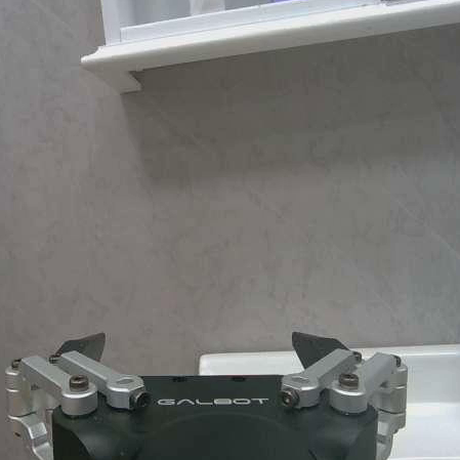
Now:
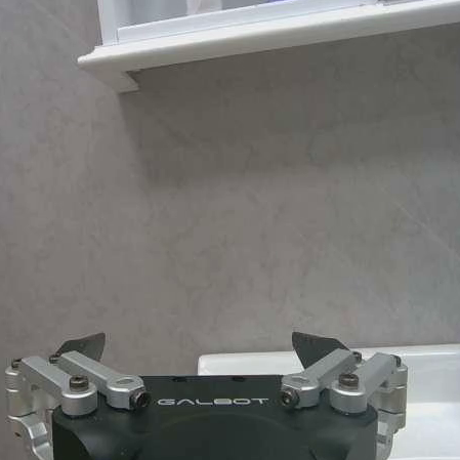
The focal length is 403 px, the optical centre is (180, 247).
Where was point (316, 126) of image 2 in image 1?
[318, 126]
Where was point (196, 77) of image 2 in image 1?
[198, 77]
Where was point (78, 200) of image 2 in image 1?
[80, 199]
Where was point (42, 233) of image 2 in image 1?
[44, 232]
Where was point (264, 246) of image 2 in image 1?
[267, 246]
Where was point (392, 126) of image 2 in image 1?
[395, 126]
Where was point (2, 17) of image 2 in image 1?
[5, 17]
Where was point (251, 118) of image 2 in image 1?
[254, 118]
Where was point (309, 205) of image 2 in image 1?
[312, 205]
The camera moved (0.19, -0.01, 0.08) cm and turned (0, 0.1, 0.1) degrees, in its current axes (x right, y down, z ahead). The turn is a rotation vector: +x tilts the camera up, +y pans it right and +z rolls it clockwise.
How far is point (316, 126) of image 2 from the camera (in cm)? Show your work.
In image 1: (318, 126)
Lens distortion: small
Corrected for the turn = (318, 126) rotated by (0, -0.1, -0.1) degrees = (317, 126)
Parallax in x = 317 − 316 = 1 px, too small to triangulate
Estimated depth ≈ 46.8 cm
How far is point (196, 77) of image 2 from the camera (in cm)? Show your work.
In image 1: (198, 77)
Lens distortion: small
Corrected for the turn = (198, 77) rotated by (0, -0.1, -0.1) degrees = (197, 77)
Parallax in x = 197 − 196 = 1 px, too small to triangulate
Estimated depth ≈ 47.6 cm
